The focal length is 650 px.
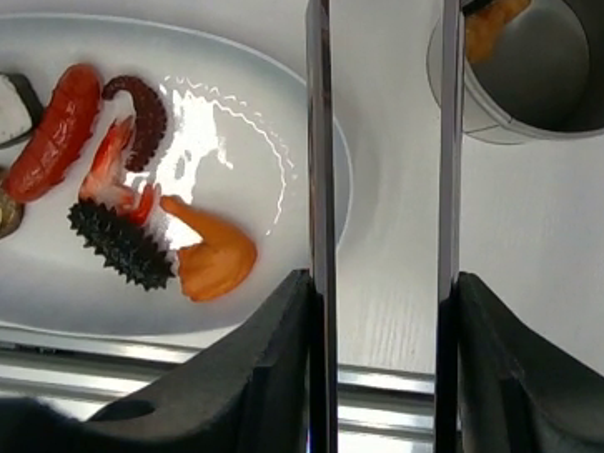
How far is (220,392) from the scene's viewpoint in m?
0.085

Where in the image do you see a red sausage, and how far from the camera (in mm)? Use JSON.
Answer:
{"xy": [57, 130], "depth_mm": 418}

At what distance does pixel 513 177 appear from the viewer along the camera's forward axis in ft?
1.355

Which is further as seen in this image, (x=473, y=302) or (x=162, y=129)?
(x=162, y=129)

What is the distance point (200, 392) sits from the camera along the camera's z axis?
3.36 inches

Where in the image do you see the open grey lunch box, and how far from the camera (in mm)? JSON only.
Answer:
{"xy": [569, 15], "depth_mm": 395}

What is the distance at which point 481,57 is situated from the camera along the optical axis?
404 mm

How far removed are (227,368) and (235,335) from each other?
16 mm

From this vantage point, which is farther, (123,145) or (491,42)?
(123,145)

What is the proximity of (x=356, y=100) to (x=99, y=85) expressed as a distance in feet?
0.531

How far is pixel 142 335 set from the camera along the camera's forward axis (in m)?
0.419

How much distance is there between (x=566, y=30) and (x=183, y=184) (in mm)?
266

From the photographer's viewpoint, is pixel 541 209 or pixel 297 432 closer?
pixel 297 432

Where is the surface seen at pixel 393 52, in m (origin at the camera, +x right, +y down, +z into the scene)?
(0.059, -0.112, 0.414)

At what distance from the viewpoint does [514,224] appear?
41.6 centimetres

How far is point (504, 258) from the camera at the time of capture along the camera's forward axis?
16.52 inches

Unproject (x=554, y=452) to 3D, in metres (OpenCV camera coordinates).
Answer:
(0.024, 0.021, 0.059)

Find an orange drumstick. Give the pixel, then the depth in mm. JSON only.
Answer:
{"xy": [212, 253], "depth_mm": 416}

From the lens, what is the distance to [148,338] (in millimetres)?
420
